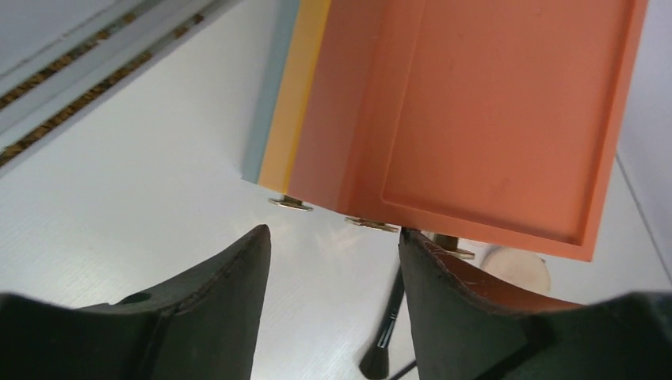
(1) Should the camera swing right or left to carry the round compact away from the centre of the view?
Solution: Left.
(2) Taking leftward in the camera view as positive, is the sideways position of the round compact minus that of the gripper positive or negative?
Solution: Negative.
